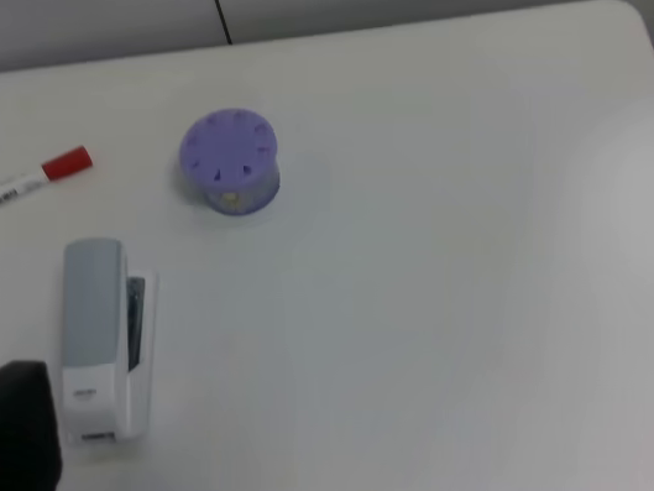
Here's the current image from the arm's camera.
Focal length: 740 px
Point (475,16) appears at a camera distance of 70.6 centimeters.
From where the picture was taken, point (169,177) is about 64.4 centimeters away.
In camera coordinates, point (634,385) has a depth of 51.1 centimeters.
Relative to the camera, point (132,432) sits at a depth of 51.0 centimeters.
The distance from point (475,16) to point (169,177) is 32.5 centimeters.
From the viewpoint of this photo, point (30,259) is 61.5 centimeters away.
